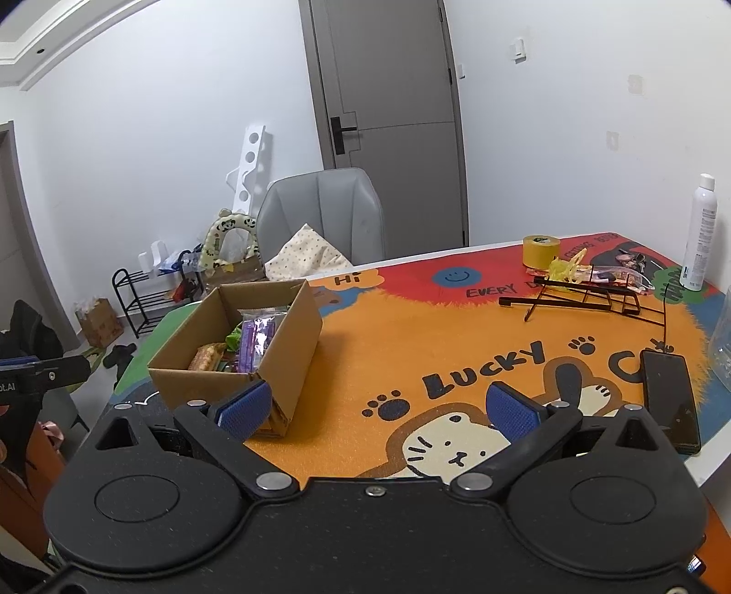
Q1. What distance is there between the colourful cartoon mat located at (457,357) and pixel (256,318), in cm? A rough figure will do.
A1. 26 cm

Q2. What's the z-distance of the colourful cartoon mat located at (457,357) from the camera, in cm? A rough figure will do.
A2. 43 cm

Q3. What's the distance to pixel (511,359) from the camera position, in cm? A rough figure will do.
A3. 41 cm

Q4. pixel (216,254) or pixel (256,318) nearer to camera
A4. Pixel (256,318)

